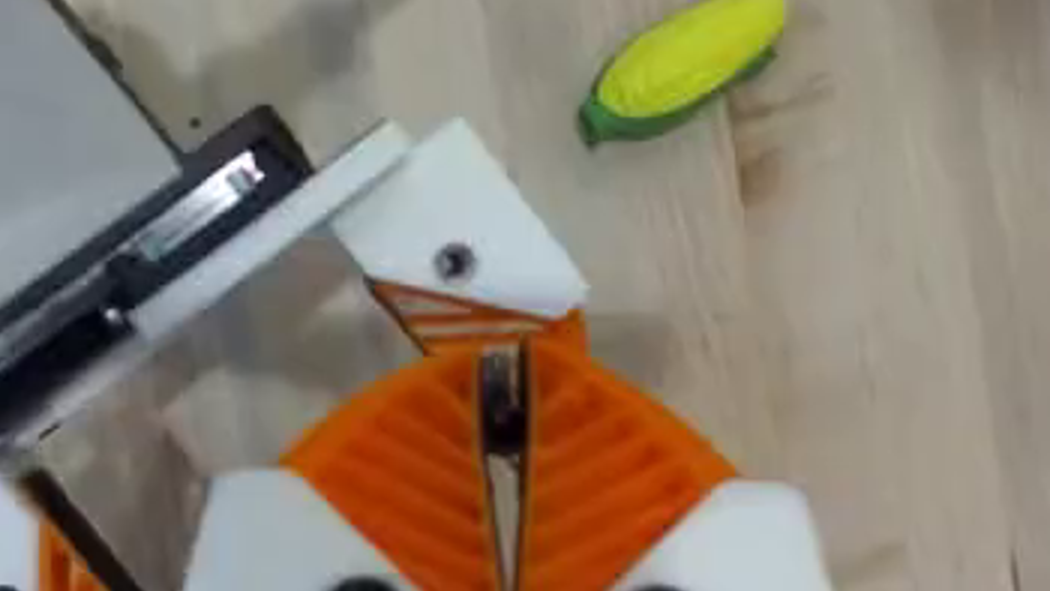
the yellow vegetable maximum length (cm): 9
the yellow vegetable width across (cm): 4
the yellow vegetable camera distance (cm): 41
